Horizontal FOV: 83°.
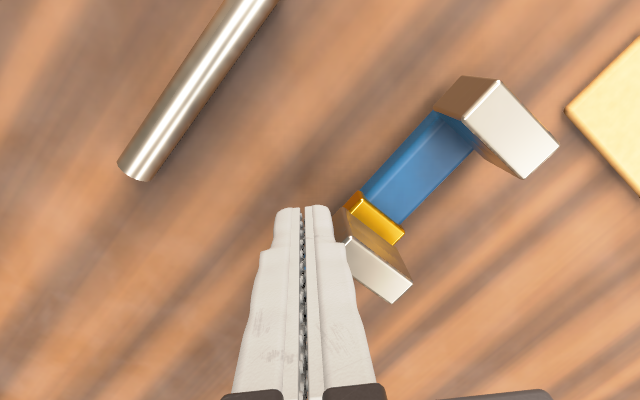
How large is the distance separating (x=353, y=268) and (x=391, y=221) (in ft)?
0.130

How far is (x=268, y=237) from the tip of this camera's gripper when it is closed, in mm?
48

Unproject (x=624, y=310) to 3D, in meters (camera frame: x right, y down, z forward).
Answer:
(0.203, 0.074, 0.242)

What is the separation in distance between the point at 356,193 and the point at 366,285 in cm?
4.9

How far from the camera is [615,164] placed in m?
0.197

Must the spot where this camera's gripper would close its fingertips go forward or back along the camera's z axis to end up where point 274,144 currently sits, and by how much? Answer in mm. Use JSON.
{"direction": "forward", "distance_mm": 21}

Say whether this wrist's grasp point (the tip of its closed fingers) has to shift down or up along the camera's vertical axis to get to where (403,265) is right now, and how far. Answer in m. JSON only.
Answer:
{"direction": "down", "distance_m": 0.021}

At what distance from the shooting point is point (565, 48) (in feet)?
0.587

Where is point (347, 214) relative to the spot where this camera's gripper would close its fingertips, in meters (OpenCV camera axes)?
(0.021, -0.004, 0.008)

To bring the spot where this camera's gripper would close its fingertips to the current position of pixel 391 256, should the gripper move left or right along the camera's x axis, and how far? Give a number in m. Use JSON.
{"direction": "right", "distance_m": 0.041}

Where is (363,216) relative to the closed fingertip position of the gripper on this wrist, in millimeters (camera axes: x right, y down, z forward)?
(29, -2, 15)

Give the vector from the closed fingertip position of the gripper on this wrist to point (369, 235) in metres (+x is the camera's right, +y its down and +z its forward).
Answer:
(0.031, 0.006, 0.006)

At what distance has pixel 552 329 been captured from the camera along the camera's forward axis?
24.5 cm

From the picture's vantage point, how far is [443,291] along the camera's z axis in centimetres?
22.9

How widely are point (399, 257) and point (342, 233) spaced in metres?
0.038

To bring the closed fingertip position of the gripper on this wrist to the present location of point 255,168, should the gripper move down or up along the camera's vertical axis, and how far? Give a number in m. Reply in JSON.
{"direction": "up", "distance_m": 0.027}

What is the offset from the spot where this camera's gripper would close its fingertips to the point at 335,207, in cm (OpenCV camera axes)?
(1.6, -0.6, 3.6)

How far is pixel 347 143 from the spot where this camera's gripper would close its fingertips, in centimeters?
5.1

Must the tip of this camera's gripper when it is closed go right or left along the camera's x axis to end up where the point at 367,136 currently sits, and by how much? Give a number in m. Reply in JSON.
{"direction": "right", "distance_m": 0.032}

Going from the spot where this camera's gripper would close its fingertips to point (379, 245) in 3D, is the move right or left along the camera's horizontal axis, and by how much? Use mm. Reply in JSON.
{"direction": "right", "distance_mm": 35}
